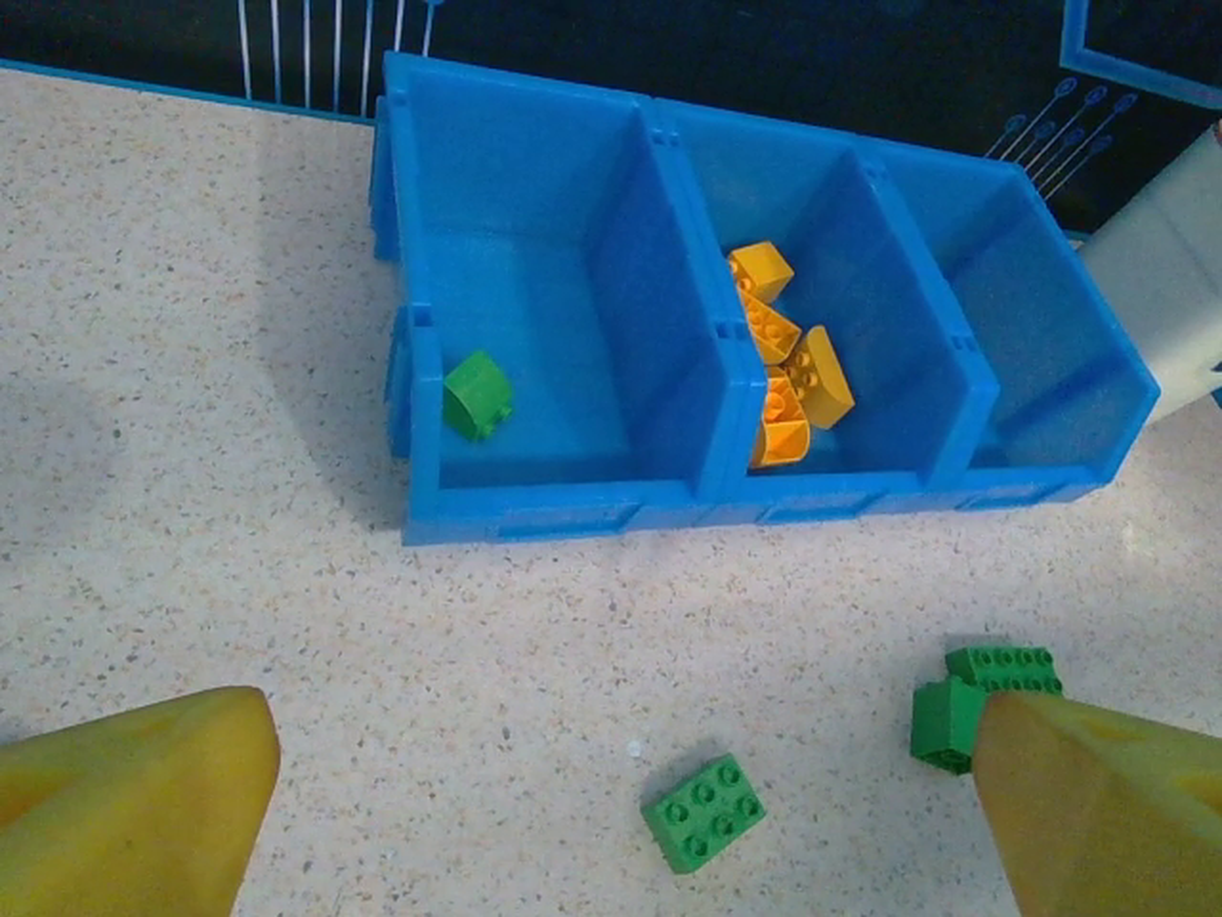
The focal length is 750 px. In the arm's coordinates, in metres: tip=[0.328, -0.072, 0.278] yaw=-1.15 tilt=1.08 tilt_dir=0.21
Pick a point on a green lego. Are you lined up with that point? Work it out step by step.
Green lego: at (948, 707)
Where the gripper would land if lowered straight down: (397, 863)
Error right in the picture ≈ 0.274 m
Error up in the picture ≈ 0.080 m
Picture right, in the arm's axes = (cos(yaw), sin(yaw)) = (cos(-1.15), sin(-1.15)) = (0.408, -0.913)
Picture up, in the arm's axes = (-sin(yaw), cos(yaw)) = (0.913, 0.408)
Move = error right * picture right + error up * picture up = 0.274 * (0.408, -0.913) + 0.080 * (0.913, 0.408) = (0.185, -0.218) m
Target = tip + move = (0.328, -0.072) + (0.185, -0.218) = (0.513, -0.290) m
Length of the move = sqrt(0.185^2 + (-0.218)^2) = 0.286 m
Lined up (within 0.02 m)? 0.286 >= 0.02, so no
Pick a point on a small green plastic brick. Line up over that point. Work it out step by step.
Small green plastic brick: at (697, 820)
Where the gripper would land if lowered straight down: (397, 863)
Error right in the picture ≈ 0.128 m
Error up in the picture ≈ 0.020 m
Picture right, in the arm's axes = (cos(yaw), sin(yaw)) = (cos(-1.15), sin(-1.15)) = (0.408, -0.913)
Picture up, in the arm's axes = (-sin(yaw), cos(yaw)) = (0.913, 0.408)
Move = error right * picture right + error up * picture up = 0.128 * (0.408, -0.913) + 0.020 * (0.913, 0.408) = (0.070, -0.109) m
Target = tip + move = (0.328, -0.072) + (0.070, -0.109) = (0.398, -0.181) m
Length of the move = sqrt(0.070^2 + (-0.109)^2) = 0.130 m
Lined up already (within 0.02 m)? 0.130 >= 0.02, so no
